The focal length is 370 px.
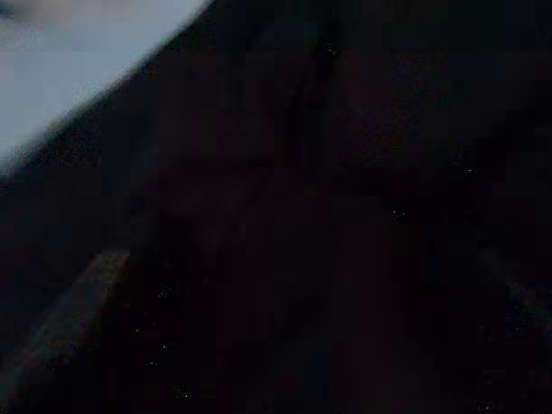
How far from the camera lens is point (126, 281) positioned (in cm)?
6.6

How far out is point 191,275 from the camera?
79mm

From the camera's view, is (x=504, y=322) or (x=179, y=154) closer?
(x=504, y=322)

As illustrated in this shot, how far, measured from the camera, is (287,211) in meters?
0.090

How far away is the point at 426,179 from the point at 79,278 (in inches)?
2.98

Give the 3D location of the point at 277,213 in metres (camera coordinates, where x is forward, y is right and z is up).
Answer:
(0.090, 0.000, -0.002)

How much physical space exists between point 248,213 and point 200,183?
1.5cm

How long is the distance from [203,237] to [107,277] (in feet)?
0.086

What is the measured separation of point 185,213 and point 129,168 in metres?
0.020

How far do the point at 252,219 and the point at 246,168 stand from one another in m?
0.015

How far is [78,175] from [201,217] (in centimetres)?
3.5

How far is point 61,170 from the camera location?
0.095m

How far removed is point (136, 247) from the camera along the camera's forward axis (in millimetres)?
73

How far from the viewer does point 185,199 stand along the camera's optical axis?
0.091m

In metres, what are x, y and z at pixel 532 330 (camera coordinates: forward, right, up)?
(0.063, 0.044, -0.021)

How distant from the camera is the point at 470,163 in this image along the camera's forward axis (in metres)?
0.085

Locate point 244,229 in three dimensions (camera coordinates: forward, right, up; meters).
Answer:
(0.087, -0.008, -0.005)

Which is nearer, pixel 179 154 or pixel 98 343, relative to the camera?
pixel 98 343

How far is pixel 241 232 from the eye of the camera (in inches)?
3.41

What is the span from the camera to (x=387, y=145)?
90 millimetres
